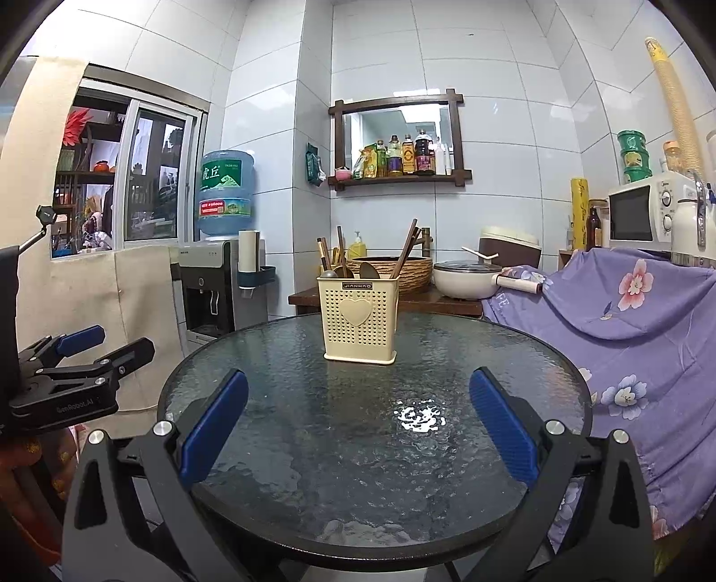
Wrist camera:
Between point x=503, y=153 and point x=492, y=470, the one lying at greater depth is point x=503, y=153.
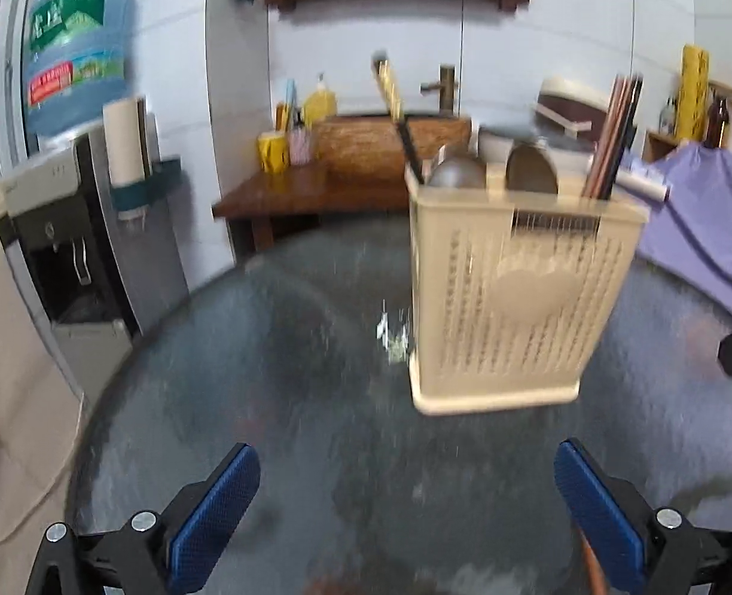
Between point x=598, y=505 and point x=144, y=293, the one lying at greater depth is point x=144, y=293.
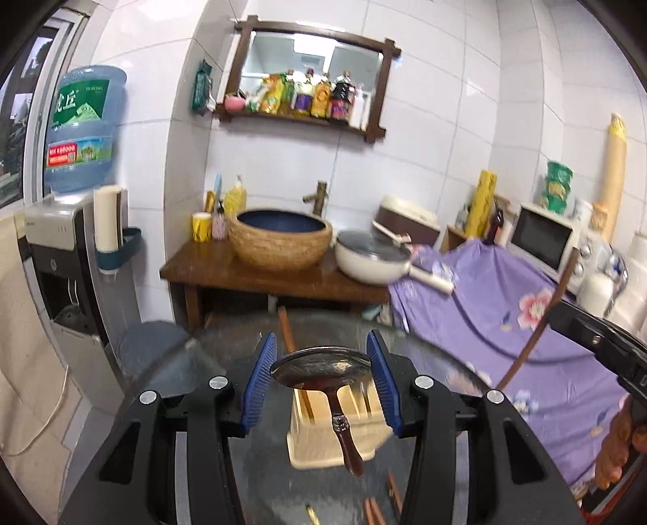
Between point x=247, y=337 and point x=154, y=369, the one lying at greater depth is point x=247, y=337.
